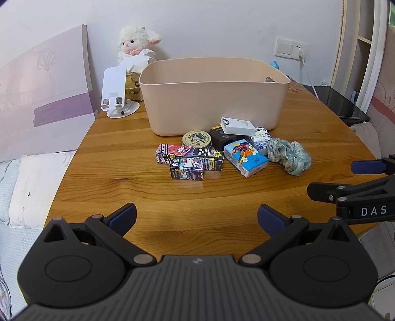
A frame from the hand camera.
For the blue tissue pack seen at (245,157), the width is 6.8 centimeters.
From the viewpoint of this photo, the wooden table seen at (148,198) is 26.4 centimeters away.
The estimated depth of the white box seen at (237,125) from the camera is 31.7 centimeters.
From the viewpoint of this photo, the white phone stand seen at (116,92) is 40.2 centimeters away.
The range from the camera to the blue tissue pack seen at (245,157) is 29.1 centimeters.
